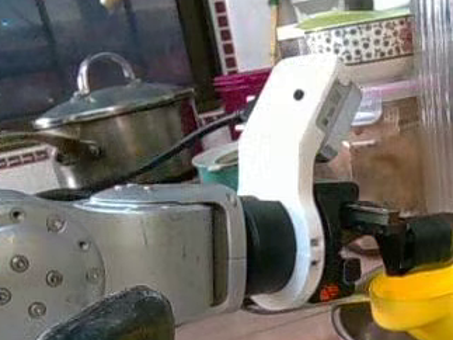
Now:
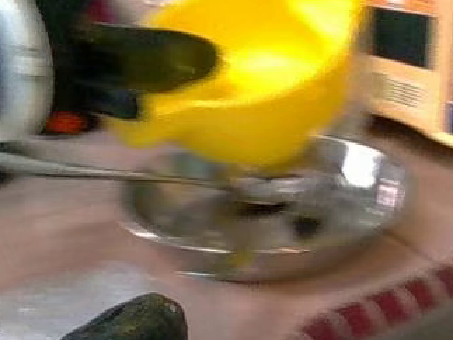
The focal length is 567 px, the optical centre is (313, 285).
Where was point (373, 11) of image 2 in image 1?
out of view
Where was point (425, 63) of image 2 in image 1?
out of view
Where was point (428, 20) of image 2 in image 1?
out of view
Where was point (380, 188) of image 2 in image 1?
out of view
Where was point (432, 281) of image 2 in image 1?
out of view
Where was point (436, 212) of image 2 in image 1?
out of view
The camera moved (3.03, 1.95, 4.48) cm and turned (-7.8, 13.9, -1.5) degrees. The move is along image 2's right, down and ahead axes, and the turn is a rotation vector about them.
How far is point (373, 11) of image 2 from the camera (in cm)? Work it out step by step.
Match in image 1: out of view, so can't triangulate
Depth ≈ 38.6 cm
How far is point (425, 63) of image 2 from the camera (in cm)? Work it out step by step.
Match in image 1: out of view, so can't triangulate
Depth ≈ 36.2 cm
